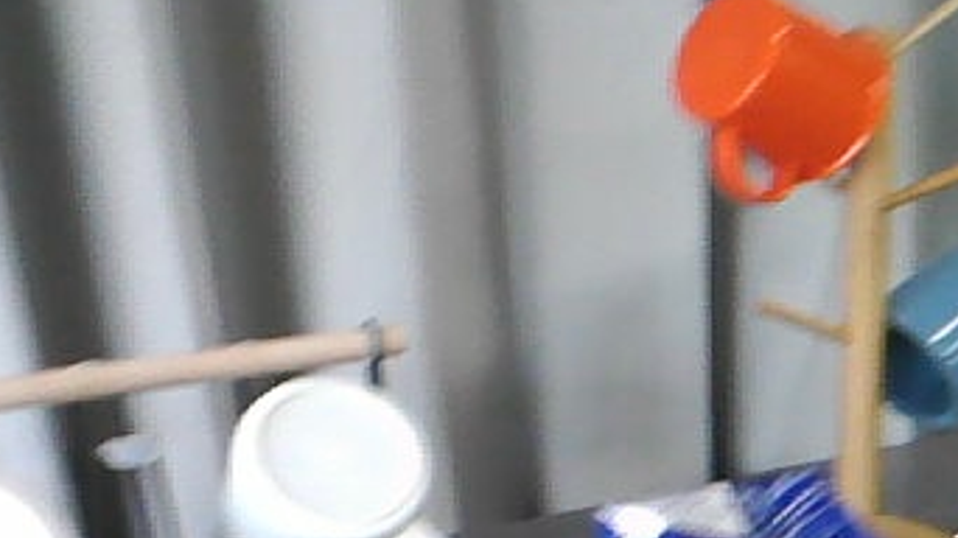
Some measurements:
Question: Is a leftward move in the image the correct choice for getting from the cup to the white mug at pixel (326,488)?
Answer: yes

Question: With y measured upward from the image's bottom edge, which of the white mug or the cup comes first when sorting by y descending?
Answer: the cup

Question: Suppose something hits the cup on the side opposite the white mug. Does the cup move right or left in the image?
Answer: left

